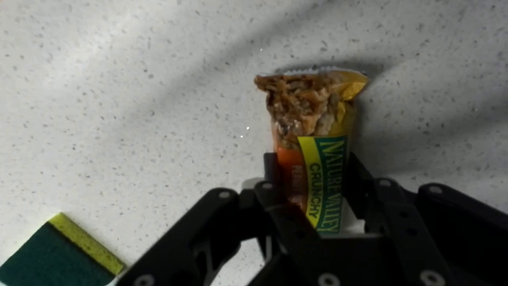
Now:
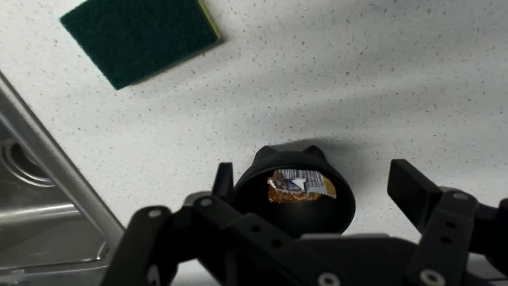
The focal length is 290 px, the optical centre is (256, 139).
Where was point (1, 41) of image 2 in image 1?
out of view
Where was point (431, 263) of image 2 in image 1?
on the gripper
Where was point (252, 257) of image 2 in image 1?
on the gripper
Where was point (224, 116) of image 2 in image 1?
out of view
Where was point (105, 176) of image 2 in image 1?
out of view
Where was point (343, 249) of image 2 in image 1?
on the gripper
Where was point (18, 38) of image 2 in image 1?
out of view
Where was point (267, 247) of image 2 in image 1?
on the gripper
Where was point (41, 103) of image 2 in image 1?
out of view
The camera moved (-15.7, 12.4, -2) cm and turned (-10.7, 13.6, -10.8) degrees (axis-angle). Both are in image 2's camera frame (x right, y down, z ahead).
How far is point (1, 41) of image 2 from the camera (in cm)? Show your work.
In image 1: out of view, so can't triangulate
Depth ≈ 26.7 cm
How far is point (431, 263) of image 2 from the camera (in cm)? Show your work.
In image 1: it moves with the camera, so can't triangulate
Depth ≈ 7.3 cm
